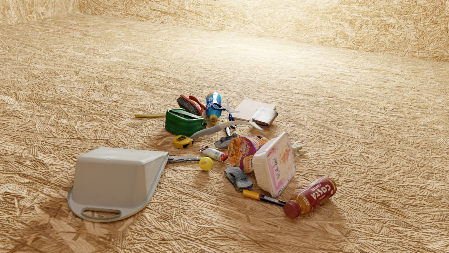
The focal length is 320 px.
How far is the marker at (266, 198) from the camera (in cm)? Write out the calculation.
Opposite edges: (242, 192), (284, 204)
Actual size across the view: about 11.5 cm
Size in the image = sqrt((284 - 242)^2 + (204 - 192)^2) = 44 px
Depth = focal length * actual size / size in the image = 320 * 11.5 / 44 = 83.6 cm
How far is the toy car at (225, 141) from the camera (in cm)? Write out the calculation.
Opposite edges: (216, 148), (236, 133)
Actual size across the view: about 8.0 cm
Size in the image = sqrt((236 - 216)^2 + (148 - 133)^2) = 25 px
Depth = focal length * actual size / size in the image = 320 * 8.0 / 25 = 102.4 cm
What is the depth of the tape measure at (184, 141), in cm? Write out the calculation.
Opposite edges: (173, 141), (193, 141)
Actual size across the view: about 6.8 cm
Size in the image = 193 - 173 = 20 px
Depth = focal length * actual size / size in the image = 320 * 6.8 / 20 = 108.8 cm
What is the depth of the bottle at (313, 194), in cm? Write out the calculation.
Opposite edges: (285, 214), (334, 181)
Actual size across the view: about 15.2 cm
Size in the image = sqrt((334 - 285)^2 + (214 - 181)^2) = 59 px
Depth = focal length * actual size / size in the image = 320 * 15.2 / 59 = 82.4 cm
